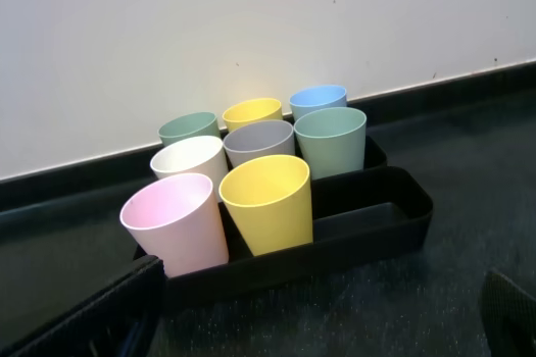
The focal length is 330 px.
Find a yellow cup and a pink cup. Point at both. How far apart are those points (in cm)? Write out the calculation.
Yellow cup: at (265, 186), depth ≈ 30.1 cm
Pink cup: at (193, 250), depth ≈ 26.0 cm
Difference across the image ≈ 7.2 cm
Depth difference = 30.1 - 26.0 = 4.1 cm
Distance = √(difference across the image² + depth difference²) = √(7.2² + 4.1²) = 8.3 cm
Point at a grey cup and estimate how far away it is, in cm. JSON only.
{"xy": [261, 139], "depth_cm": 38.1}
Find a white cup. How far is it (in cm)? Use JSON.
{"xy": [188, 157], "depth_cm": 36.1}
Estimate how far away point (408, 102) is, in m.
0.501
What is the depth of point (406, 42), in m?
0.470
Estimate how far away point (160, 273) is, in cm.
9.6
